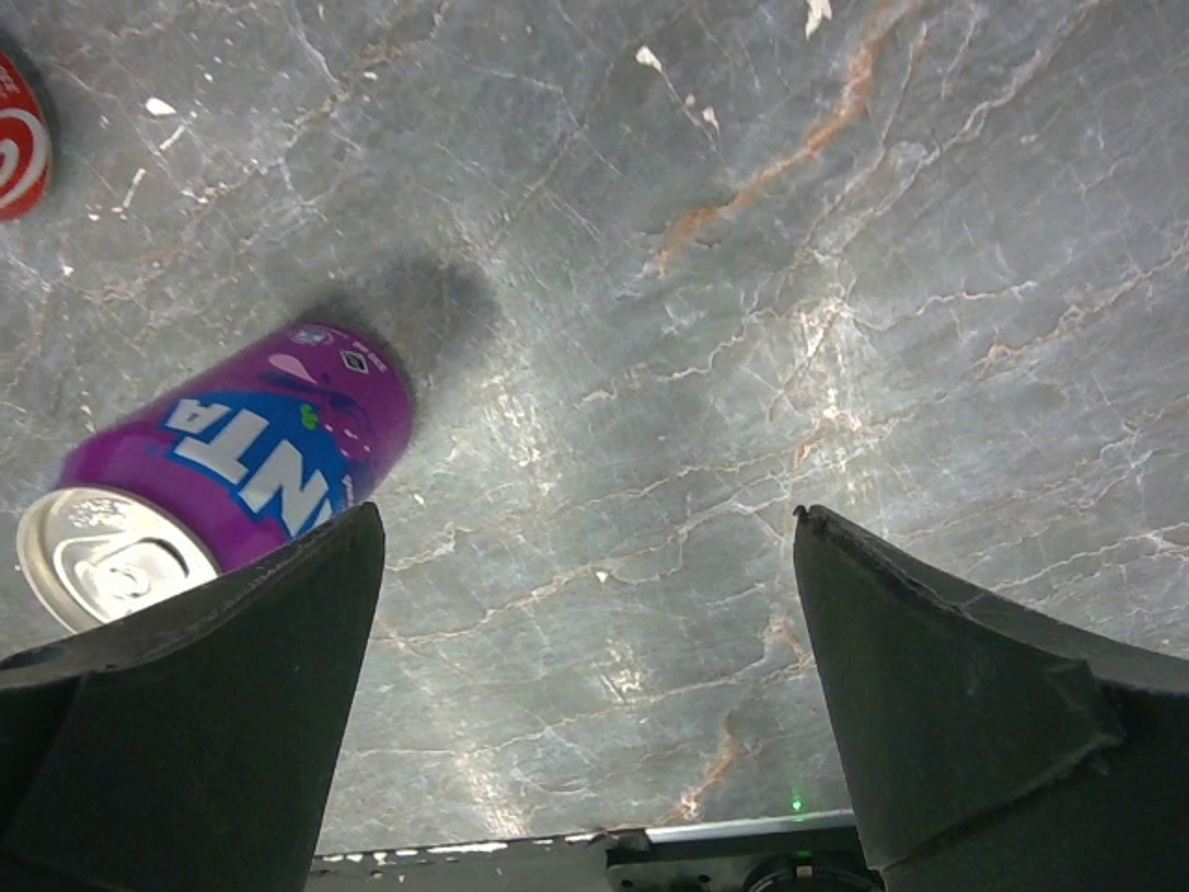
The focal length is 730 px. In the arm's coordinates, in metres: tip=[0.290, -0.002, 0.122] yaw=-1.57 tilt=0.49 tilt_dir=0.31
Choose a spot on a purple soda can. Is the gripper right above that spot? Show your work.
Purple soda can: pixel (287, 435)
Spot straight below the gripper: (640, 363)
Error right in the picture ~ -0.089 m
Error up in the picture ~ -0.001 m
Picture right, in the arm's axes = (cos(yaw), sin(yaw)) = (cos(-1.57), sin(-1.57)) = (0.001, -1.000)
Picture up, in the arm's axes = (-sin(yaw), cos(yaw)) = (1.000, 0.001)
Move = error right * picture right + error up * picture up = -0.089 * (0.001, -1.000) + (-0.001) * (1.000, 0.001) = (-0.001, 0.089) m
New position = tip + move = (0.290, -0.002) + (-0.001, 0.089) = (0.289, 0.087) m
Length of the move = sqrt((-0.001)**2 + 0.089**2) = 0.089 m
Lined up (within 0.02 m)? 0.089 >= 0.02, so no
